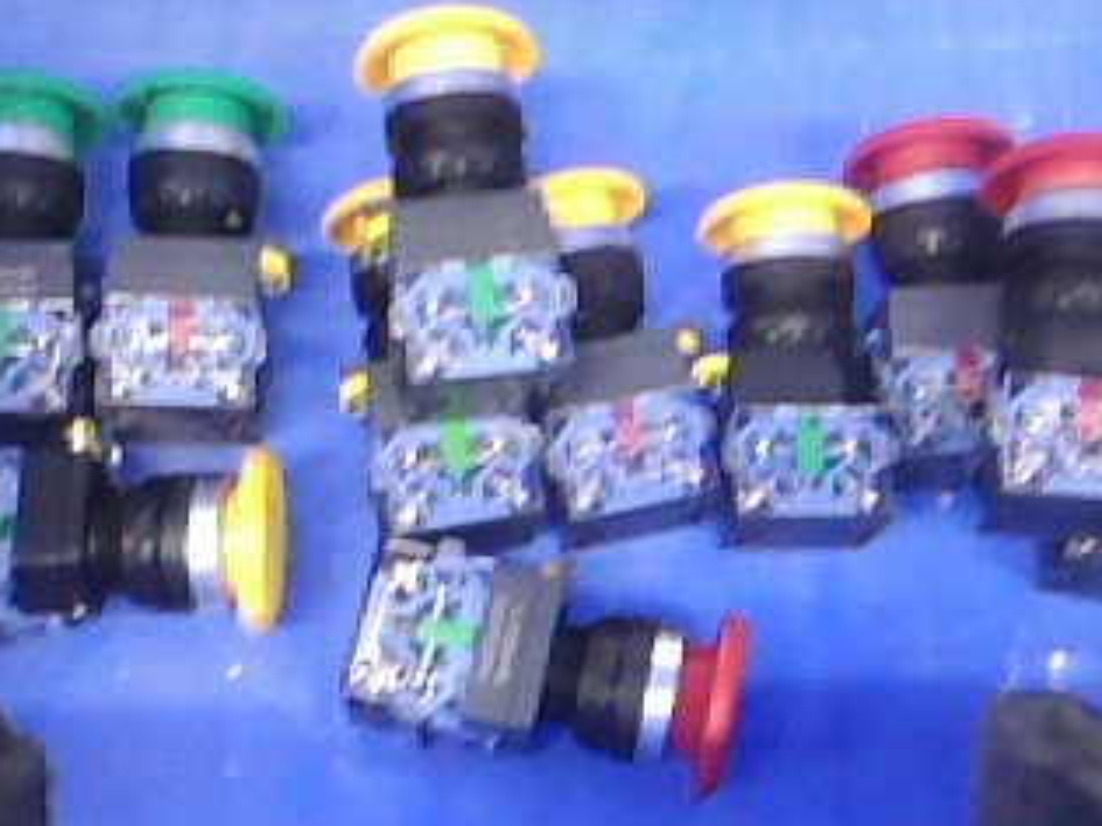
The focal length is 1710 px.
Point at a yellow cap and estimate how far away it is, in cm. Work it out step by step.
Position in the image: (460, 33)
Edge pixels: (359, 53), (534, 36)
Apparent span = √((534 − 359)² + (53 − 36)²) = 176 px
Actual span ≈ 3.6 cm
Distance from the camera = focal length × actual span / apparent span = 1710 × 3.6 / 176 = 35.0 cm
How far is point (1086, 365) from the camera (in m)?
0.335
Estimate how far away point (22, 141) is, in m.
0.369
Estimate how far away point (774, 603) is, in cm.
37.2
